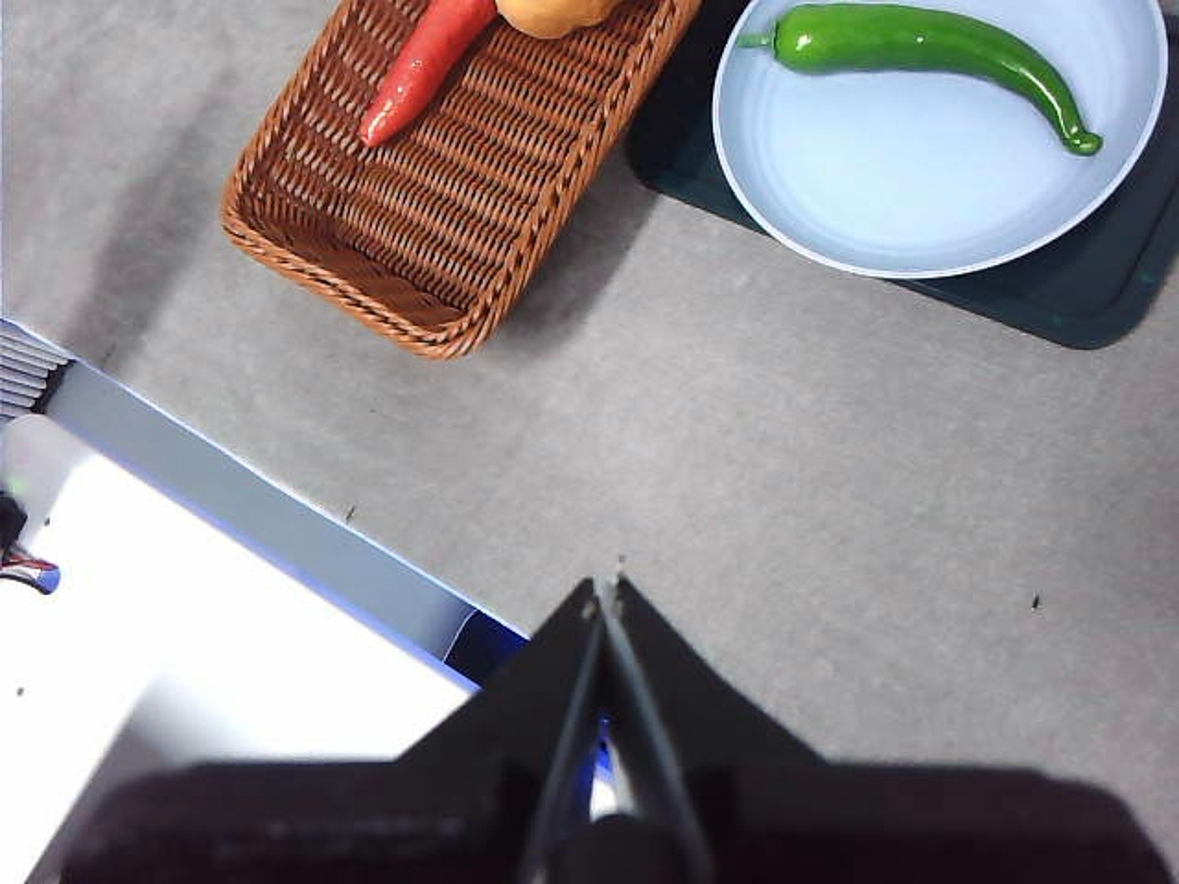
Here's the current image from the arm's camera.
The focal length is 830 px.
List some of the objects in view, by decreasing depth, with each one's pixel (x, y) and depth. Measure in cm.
brown wicker basket: [430, 236]; 47.2 cm
red chili pepper: [444, 32]; 46.8 cm
light blue plate: [875, 174]; 41.0 cm
green chili pepper: [809, 37]; 40.4 cm
black tray: [1091, 286]; 37.0 cm

